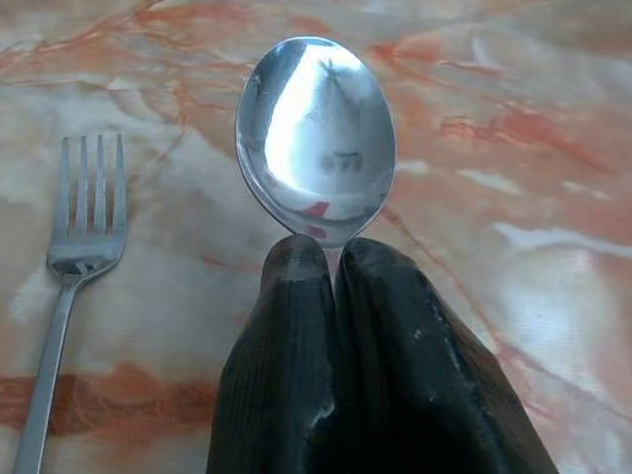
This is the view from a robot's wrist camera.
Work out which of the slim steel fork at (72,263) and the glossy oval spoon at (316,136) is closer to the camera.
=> Going with the glossy oval spoon.
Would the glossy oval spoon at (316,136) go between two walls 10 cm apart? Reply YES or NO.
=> YES
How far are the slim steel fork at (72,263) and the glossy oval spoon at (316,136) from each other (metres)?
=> Approximately 0.083 m.
